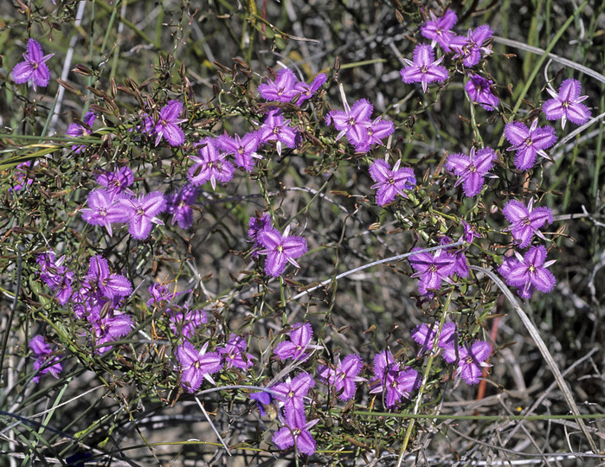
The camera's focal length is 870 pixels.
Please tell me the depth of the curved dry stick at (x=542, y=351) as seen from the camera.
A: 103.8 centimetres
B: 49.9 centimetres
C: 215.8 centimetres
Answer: B
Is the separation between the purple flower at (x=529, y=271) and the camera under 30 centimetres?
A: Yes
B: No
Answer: B
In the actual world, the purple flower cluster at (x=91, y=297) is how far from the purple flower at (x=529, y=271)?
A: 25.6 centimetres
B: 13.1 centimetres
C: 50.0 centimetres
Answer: A
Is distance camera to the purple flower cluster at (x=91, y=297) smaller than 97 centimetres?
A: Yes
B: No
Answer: A
